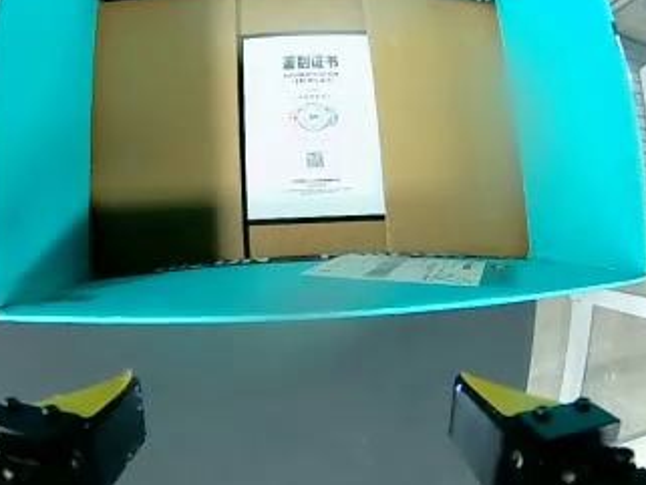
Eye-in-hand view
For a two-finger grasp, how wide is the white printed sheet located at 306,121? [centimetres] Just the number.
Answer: 11.3
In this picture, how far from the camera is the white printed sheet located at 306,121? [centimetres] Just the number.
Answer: 34.6
